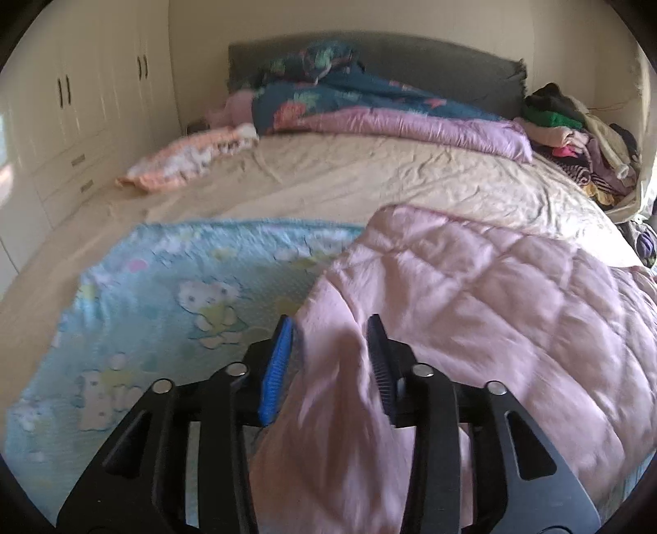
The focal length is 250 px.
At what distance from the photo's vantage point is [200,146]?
2.306ft

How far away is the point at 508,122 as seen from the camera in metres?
0.794

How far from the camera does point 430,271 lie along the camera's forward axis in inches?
6.66

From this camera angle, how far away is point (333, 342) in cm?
13.0

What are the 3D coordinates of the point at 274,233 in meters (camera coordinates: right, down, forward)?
(-0.079, -0.040, 0.362)

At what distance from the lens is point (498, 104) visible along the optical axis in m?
1.152

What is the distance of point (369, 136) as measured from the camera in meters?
0.843

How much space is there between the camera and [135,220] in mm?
438

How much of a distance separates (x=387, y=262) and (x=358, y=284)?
31 mm

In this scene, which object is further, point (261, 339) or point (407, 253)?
point (261, 339)

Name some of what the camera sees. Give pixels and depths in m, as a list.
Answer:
- bed (370,181): 0.514 m
- pink quilted garment (493,296): 0.143 m
- light-blue cartoon-print sheet (173,296): 0.269 m

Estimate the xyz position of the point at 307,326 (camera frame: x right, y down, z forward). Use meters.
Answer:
(-0.011, 0.036, 0.136)

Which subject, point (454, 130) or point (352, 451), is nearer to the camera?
point (352, 451)

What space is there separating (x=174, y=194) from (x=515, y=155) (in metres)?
1.180

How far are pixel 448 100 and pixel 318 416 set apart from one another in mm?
1238

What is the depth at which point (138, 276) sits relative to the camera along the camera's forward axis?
293 millimetres

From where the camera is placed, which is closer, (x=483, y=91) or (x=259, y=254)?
(x=259, y=254)

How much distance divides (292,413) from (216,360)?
0.449 feet
